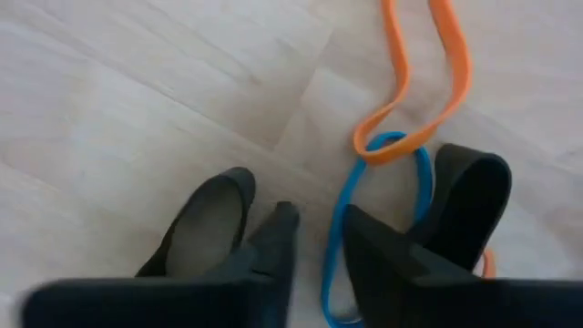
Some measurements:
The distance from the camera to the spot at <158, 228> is 3.9 in.
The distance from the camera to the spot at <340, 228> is 4.0 in.
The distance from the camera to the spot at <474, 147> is 3.9 in.
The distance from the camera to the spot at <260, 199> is 3.9 in.
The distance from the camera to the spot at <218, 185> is 3.5 in.
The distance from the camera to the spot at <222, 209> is 3.5 in.
